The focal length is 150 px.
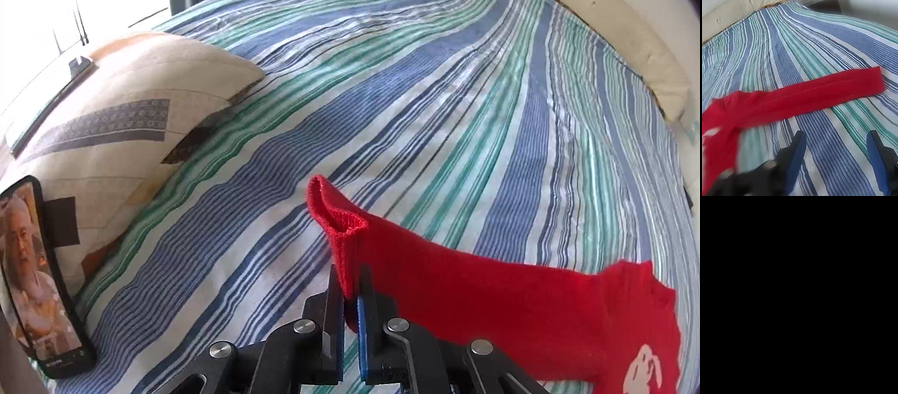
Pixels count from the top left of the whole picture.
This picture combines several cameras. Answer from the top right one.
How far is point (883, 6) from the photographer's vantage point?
105.7 centimetres

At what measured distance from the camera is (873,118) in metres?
0.22

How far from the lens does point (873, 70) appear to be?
27.1 cm

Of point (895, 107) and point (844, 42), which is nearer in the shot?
point (895, 107)

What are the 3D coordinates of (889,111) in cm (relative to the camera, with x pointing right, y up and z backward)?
(13.6, -2.2, -20.8)

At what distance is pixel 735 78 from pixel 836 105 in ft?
1.56

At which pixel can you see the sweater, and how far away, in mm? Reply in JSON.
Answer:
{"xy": [708, 143], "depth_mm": 364}

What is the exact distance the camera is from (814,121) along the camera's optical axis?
266 millimetres

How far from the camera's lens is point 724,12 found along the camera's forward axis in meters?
1.36

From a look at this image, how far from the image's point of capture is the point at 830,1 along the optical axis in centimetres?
143.1

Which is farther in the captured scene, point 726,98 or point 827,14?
point 827,14

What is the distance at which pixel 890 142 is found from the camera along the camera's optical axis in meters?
0.17

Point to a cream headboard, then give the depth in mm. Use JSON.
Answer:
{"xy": [733, 15], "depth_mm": 1395}

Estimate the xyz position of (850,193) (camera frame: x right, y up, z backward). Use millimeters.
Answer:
(53, -115, -151)

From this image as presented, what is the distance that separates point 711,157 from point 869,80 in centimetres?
39.8

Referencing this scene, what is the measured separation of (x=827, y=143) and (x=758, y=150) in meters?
0.14

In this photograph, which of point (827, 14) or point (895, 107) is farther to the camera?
point (827, 14)

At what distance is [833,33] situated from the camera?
45.9cm

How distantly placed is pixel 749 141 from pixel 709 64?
1.27 m
